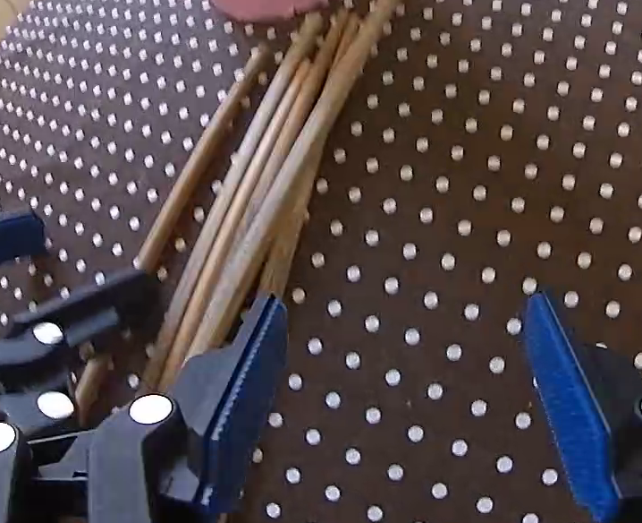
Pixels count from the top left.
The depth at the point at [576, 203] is 15 cm.
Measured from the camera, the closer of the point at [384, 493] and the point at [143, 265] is the point at [384, 493].
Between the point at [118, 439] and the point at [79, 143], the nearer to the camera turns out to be the point at [118, 439].
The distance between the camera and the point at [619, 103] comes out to 16 cm.
